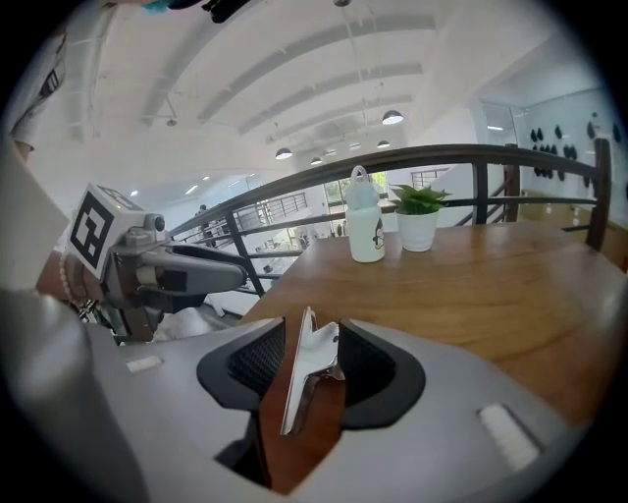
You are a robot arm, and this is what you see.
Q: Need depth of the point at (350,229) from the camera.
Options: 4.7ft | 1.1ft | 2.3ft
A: 1.1ft
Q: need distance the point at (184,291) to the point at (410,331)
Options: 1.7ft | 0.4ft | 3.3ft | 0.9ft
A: 0.9ft
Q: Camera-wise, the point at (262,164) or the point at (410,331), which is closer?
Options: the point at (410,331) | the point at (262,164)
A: the point at (410,331)
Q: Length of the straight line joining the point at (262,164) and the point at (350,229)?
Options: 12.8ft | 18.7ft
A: 18.7ft
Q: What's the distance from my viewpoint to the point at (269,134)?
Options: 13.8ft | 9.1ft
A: 13.8ft
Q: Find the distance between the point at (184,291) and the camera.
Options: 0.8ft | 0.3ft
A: 0.3ft
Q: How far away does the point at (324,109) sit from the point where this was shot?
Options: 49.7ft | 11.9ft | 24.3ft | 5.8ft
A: 11.9ft
